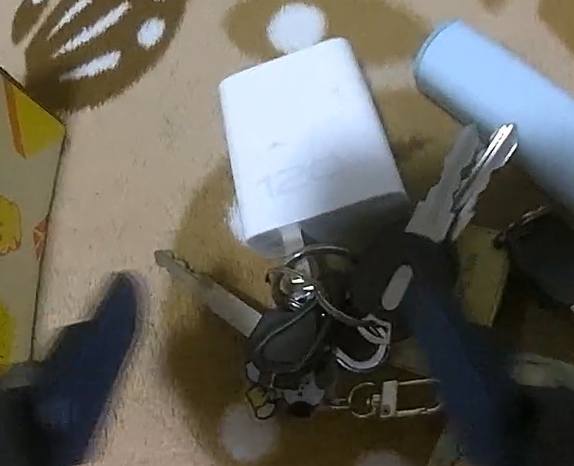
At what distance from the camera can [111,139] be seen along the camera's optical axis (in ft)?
0.661

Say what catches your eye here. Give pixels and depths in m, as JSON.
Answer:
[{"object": "white square charger", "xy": [308, 144], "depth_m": 0.145}]

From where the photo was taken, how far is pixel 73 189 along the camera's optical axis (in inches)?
7.89

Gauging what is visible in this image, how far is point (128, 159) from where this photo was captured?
0.639 feet

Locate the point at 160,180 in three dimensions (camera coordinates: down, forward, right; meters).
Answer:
(-0.020, 0.186, -0.051)

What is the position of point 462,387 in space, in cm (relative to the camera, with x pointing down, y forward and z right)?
(2.8, 7.8, 3.1)

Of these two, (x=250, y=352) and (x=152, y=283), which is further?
(x=152, y=283)

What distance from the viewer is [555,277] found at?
0.407 feet

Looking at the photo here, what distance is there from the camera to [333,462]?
0.138 meters

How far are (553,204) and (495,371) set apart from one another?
86 millimetres

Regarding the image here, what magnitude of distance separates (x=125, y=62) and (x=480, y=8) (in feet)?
0.544

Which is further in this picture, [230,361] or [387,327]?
[230,361]

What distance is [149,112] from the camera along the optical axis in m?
0.199

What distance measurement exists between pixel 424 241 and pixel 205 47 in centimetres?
13.2

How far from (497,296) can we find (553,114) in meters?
0.057

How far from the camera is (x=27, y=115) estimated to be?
18.7cm

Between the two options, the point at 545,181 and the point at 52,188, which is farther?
the point at 52,188

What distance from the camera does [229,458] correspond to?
14.7cm
